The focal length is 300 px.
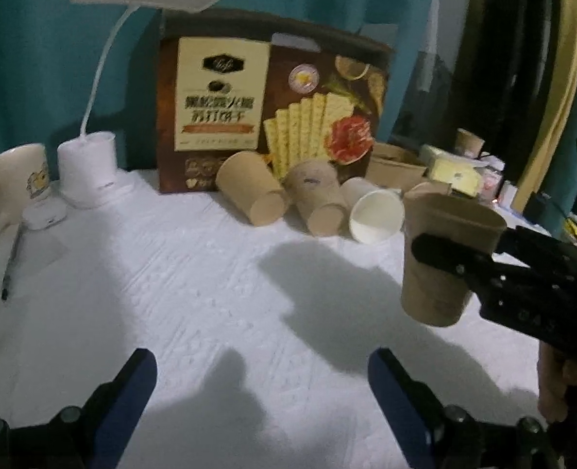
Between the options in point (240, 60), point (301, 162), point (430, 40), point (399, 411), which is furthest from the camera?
point (430, 40)

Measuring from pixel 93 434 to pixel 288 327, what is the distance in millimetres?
196

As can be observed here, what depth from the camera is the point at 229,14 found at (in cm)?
28.3

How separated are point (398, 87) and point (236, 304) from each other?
0.52 metres

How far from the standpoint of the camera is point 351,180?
0.41 m

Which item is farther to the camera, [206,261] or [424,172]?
[424,172]

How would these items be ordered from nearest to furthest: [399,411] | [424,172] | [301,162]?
[399,411] → [301,162] → [424,172]

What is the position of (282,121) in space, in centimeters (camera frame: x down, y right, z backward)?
(-15.5, -0.5, -38.9)

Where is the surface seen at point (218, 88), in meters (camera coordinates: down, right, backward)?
(-0.184, -0.081, -0.332)

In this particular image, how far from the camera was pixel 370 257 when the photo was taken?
1.142 feet

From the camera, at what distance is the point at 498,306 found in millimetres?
116

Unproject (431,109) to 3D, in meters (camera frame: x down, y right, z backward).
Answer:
(-0.602, 0.679, -1.210)

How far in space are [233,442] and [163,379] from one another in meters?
0.07

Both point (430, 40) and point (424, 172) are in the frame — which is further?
point (430, 40)

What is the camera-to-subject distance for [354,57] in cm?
36.8

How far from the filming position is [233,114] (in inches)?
14.17

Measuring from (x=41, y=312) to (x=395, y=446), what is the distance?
1.007ft

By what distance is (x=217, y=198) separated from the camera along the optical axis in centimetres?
39.6

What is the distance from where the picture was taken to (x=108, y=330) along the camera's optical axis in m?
0.20

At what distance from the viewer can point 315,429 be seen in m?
0.17

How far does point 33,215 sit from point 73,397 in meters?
0.25

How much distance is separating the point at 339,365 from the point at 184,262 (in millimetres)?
174

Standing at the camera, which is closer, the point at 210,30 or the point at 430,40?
the point at 210,30
